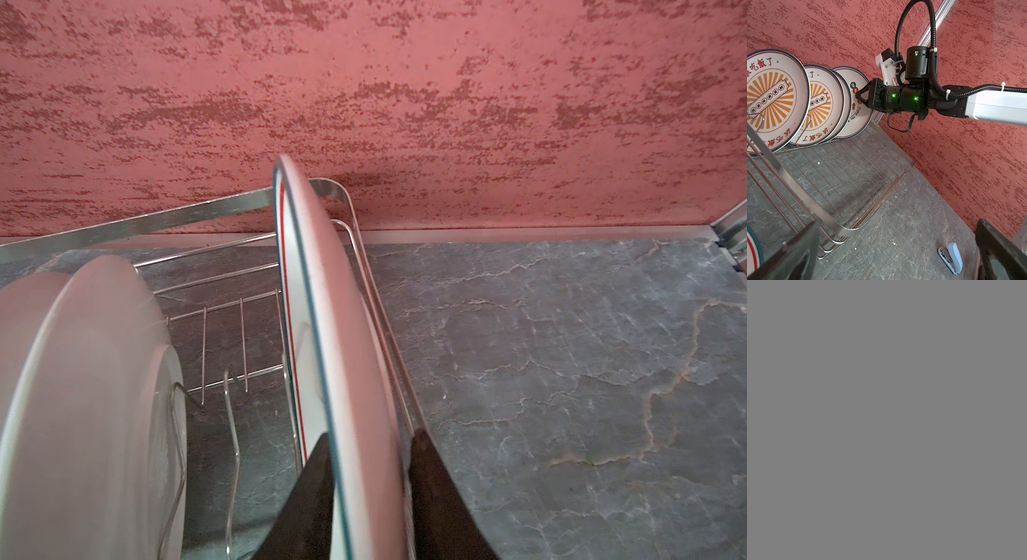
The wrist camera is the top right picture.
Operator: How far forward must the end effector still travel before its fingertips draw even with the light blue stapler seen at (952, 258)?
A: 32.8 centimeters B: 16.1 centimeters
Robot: B
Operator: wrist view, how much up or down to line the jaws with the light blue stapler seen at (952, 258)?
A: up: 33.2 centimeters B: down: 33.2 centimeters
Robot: B
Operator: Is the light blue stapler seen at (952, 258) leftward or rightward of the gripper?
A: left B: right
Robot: B
